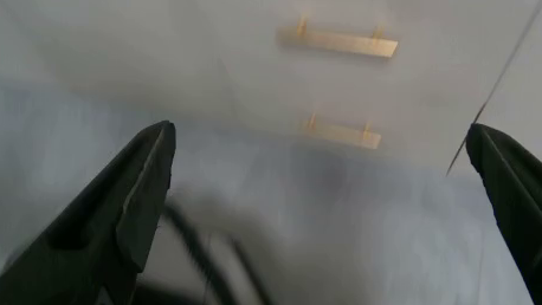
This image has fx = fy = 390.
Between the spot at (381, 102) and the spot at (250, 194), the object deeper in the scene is the spot at (250, 194).
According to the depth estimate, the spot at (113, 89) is 0.795 m from the camera.
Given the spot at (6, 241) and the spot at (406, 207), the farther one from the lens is the spot at (6, 241).
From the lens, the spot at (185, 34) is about 0.557 m away.
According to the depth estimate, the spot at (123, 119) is 0.958 m from the camera.
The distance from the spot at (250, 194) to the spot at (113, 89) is 0.348 m.
